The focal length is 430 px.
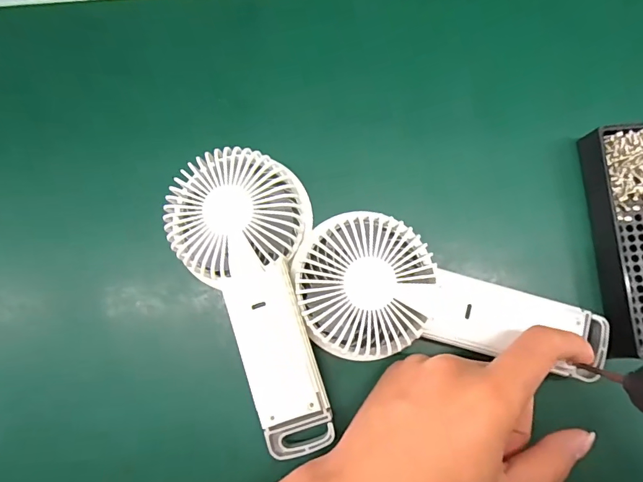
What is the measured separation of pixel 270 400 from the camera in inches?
9.39

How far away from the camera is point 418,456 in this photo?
189 millimetres

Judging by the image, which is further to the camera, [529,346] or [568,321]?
[568,321]

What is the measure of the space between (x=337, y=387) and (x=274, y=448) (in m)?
0.052

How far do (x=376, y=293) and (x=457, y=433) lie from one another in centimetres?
7.7

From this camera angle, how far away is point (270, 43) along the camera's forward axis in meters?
0.302

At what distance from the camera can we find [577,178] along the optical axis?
0.904 ft

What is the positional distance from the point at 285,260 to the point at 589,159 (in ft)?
0.665

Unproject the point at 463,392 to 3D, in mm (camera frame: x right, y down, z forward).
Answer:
(64, 68, 192)

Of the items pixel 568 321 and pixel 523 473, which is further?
pixel 568 321

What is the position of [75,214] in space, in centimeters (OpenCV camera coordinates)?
(-16.9, -1.9, 29.4)

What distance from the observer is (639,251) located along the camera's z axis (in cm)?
25.5

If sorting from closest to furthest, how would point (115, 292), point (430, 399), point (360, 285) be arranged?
point (430, 399) < point (360, 285) < point (115, 292)

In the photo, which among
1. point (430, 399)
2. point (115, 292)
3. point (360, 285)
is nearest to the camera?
point (430, 399)

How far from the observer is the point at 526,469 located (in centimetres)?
20.4

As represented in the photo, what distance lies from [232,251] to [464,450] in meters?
0.151

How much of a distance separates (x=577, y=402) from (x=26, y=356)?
1.889ft

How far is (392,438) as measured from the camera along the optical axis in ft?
0.651

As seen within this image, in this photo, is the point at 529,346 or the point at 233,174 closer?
the point at 529,346

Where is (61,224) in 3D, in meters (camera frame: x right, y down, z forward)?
(-0.179, -0.011, 0.293)

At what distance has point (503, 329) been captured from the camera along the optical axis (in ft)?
0.771

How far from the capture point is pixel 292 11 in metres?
0.304
